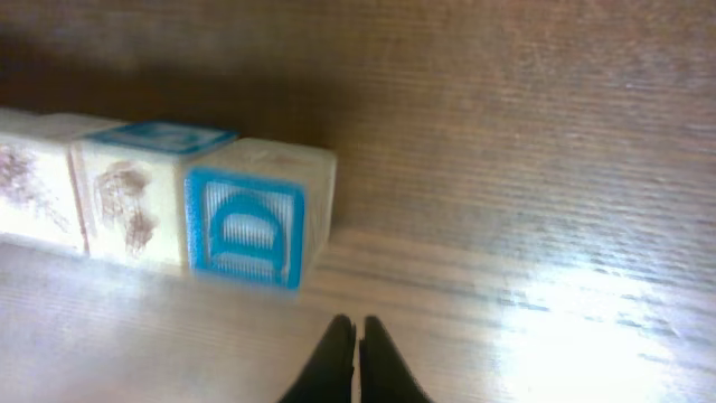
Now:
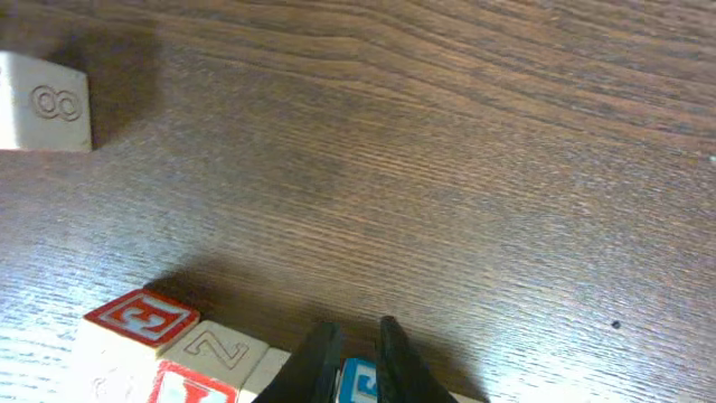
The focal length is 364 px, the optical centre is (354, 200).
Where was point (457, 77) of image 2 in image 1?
out of view
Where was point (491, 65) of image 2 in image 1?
out of view
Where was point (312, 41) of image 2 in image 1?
out of view
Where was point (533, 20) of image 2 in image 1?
out of view
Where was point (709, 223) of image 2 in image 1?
out of view
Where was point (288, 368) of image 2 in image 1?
on the gripper
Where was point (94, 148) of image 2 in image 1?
out of view
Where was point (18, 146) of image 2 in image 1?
out of view
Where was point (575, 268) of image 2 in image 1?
out of view
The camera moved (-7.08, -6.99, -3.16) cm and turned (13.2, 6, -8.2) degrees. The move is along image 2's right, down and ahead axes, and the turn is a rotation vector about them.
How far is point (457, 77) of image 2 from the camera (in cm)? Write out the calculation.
In image 1: out of view, so can't triangulate
Estimated depth ≈ 12.9 cm
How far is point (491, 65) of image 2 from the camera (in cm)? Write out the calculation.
In image 1: out of view, so can't triangulate
Estimated depth ≈ 12.7 cm
